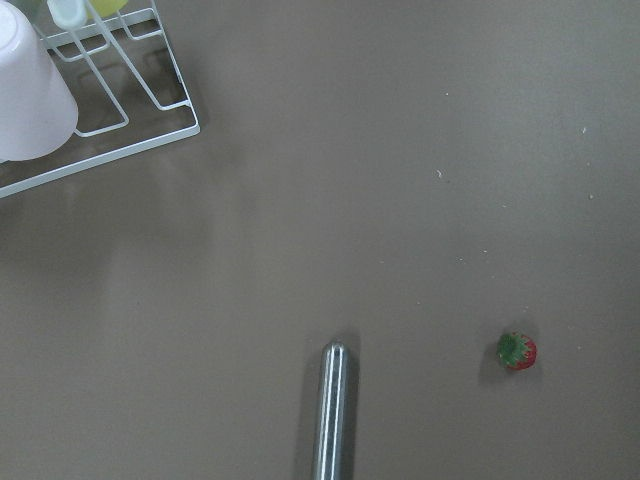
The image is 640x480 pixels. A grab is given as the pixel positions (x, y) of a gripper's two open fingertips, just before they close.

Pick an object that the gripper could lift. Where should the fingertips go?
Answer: [[509, 321], [515, 381]]

